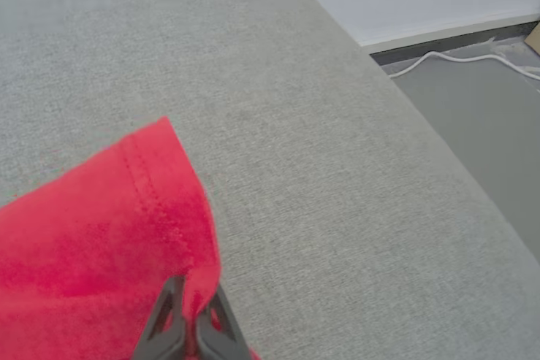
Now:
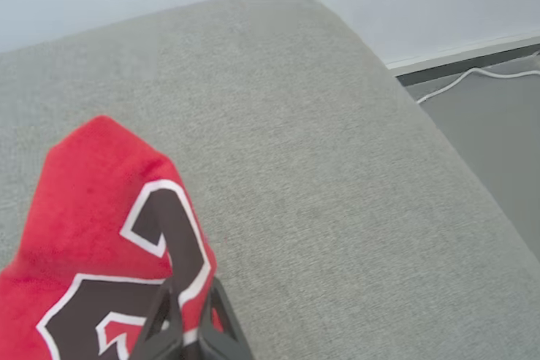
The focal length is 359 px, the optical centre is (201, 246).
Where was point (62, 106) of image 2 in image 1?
[2, 28]
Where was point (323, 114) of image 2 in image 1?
[260, 37]
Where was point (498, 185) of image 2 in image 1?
[457, 159]
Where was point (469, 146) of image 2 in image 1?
[429, 123]
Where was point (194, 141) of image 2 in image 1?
[131, 55]
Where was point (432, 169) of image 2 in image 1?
[365, 86]
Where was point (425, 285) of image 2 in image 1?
[353, 180]
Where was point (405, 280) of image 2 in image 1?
[332, 174]
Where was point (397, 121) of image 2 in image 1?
[333, 47]
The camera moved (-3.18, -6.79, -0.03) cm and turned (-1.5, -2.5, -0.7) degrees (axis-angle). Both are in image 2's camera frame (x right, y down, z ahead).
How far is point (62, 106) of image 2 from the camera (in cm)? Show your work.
In image 1: (2, 28)
Lens distortion: too large to triangulate
Depth by eye ~ 26.1 cm
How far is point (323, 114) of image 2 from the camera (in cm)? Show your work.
In image 1: (260, 37)
Lens distortion: small
Without the rotation = (260, 37) rotated by (1.5, 2.5, 0.7) degrees = (280, 23)
Parallax in y = 23 - 114 = -91 px
Pixels from centre = 23 - 246 = -223 px
Depth = (focal length * move down - pixels from centre * move ahead) / parallax = (359 * (-6.79) - (-223) * (-0.03)) / (-91) = (-2437.61 - 6.69) / (-91) = -2444.3 / (-91) = 26.9 cm
